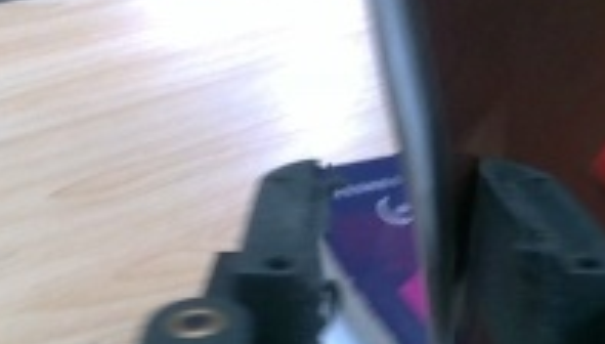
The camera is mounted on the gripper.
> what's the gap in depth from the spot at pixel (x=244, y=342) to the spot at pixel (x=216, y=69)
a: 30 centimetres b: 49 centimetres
a
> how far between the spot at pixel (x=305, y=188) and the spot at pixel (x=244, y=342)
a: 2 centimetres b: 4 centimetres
b
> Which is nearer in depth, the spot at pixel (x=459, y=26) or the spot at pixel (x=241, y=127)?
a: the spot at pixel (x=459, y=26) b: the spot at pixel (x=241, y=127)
a
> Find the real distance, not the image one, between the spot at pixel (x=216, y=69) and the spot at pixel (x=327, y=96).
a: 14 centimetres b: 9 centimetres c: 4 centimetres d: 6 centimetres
d
